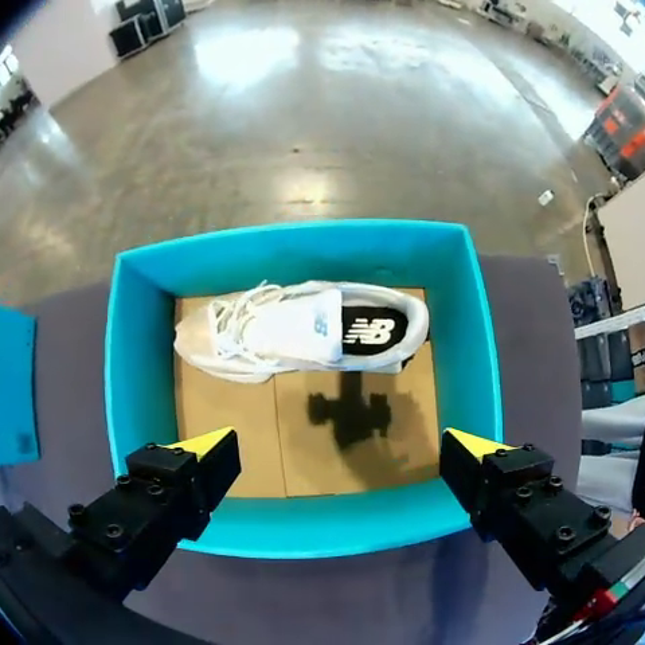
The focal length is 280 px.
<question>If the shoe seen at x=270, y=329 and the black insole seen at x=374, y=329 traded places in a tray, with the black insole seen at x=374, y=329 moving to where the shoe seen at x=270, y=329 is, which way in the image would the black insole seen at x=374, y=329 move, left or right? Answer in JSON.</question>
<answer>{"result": "left"}</answer>
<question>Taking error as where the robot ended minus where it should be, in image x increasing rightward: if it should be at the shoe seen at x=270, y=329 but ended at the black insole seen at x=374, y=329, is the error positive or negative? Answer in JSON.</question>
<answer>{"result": "positive"}</answer>
